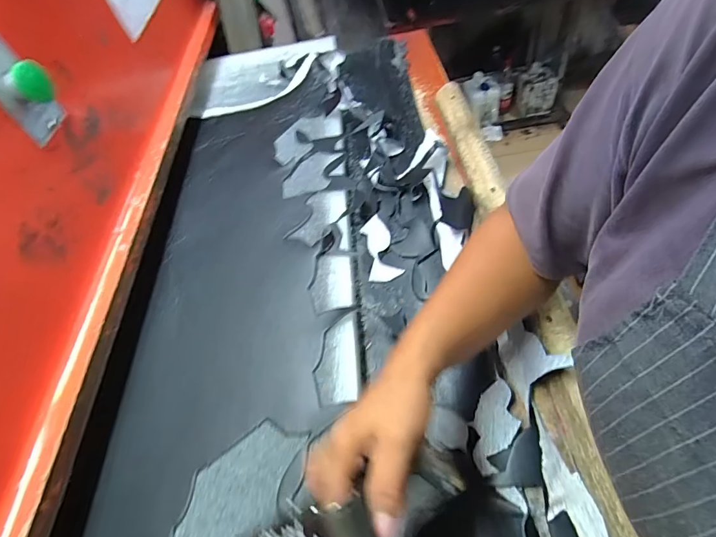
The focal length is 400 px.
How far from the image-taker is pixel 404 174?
2.055 feet

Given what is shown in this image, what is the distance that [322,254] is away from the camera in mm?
531

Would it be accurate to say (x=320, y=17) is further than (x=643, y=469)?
Yes

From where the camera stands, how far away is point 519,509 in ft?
1.13

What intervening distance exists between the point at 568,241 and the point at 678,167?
0.14 meters

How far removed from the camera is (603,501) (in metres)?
0.32

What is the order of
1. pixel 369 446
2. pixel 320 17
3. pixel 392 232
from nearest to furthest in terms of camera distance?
pixel 369 446 → pixel 392 232 → pixel 320 17

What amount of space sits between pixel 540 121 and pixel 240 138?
191.9 centimetres

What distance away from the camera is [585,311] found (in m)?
0.26

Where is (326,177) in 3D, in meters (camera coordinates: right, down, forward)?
(-0.048, -0.144, 0.620)

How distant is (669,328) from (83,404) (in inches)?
18.80

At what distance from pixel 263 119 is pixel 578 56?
2.10 m

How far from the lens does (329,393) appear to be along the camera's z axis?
0.42 meters

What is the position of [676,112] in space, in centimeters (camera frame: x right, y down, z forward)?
(15.5, -7.6, 18.2)

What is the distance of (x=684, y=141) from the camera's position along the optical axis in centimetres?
18.0

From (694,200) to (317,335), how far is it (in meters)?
0.36

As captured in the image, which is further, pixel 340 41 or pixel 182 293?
pixel 340 41

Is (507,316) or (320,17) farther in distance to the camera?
(320,17)

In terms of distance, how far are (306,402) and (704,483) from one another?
0.32 metres

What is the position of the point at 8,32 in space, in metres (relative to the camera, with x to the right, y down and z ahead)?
(-0.340, -0.231, 0.397)

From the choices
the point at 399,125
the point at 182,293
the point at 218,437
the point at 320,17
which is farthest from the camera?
the point at 320,17

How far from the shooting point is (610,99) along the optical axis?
238 mm

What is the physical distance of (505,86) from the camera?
2.06 m
